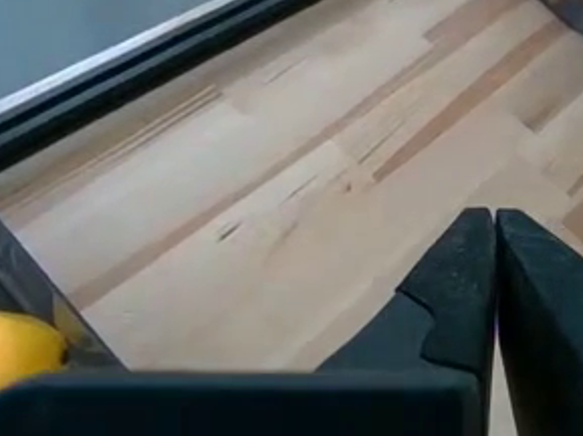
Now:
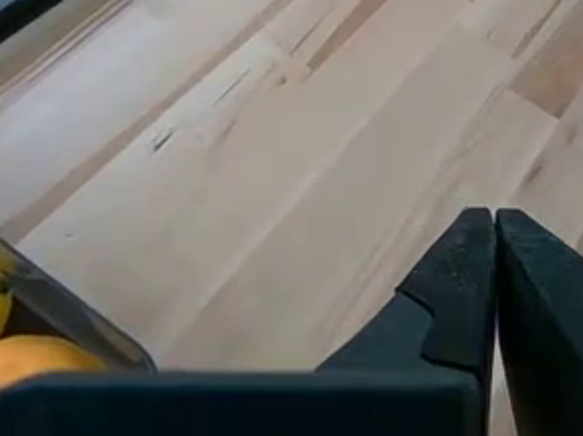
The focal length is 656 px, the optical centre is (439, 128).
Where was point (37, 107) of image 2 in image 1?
[121, 183]
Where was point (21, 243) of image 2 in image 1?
[85, 313]
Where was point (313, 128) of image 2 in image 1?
[371, 238]
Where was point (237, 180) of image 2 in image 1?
[292, 280]
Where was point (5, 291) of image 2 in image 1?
[65, 362]
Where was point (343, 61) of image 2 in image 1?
[407, 176]
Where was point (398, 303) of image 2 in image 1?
on the gripper
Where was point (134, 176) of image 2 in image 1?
[197, 262]
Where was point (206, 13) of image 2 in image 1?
[287, 114]
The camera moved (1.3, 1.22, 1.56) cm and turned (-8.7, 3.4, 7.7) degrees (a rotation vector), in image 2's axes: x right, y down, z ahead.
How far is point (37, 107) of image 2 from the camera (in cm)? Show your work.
In image 1: (121, 183)
Lens distortion: small
Corrected for the turn = (121, 183) rotated by (8.7, -3.4, -7.7) degrees = (78, 129)
Disparity in x = 78 − 37 = 41 px
Pixels from centre = 78 − 439 = -361 px
Depth = (focal length × move right − pixels from centre × move ahead) / disparity = (656 × 1.3 − (-361) × 1.56) / 41 = (852.8 − (-563.16)) / 41 = 1415.96 / 41 = 34.5 cm
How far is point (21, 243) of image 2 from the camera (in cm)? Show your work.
In image 1: (85, 313)
Lens distortion: small
Corrected for the turn = (85, 313) rotated by (8.7, -3.4, -7.7) degrees = (69, 261)
Disparity in x = 69 − 21 = 48 px
Pixels from centre = 69 − 439 = -370 px
Depth = (focal length × move right − pixels from centre × move ahead) / disparity = (656 × 1.3 − (-370) × 1.56) / 48 = (852.8 − (-577.2)) / 48 = 1430 / 48 = 29.8 cm
